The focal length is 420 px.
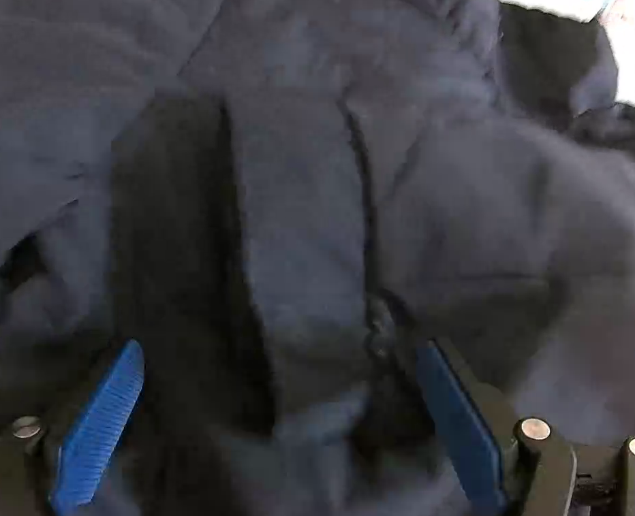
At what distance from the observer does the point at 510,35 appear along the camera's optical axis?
0.289 meters

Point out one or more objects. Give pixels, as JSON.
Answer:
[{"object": "large dark navy padded jacket", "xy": [275, 125]}]

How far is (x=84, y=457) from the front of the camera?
0.212ft

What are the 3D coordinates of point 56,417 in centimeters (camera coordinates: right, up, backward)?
(-4.9, -3.2, -6.6)

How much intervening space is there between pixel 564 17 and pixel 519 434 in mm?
378

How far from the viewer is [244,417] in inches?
4.09

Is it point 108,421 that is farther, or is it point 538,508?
point 108,421

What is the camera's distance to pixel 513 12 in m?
0.290

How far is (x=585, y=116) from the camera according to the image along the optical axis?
0.278 m

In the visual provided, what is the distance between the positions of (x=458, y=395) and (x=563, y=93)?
305 mm

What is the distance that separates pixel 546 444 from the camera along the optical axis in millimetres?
67

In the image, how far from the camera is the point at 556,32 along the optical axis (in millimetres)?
286

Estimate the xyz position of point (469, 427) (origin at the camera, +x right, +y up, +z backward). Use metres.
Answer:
(0.033, -0.036, -0.080)

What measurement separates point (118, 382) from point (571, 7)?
48.1 cm

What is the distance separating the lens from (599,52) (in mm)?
276
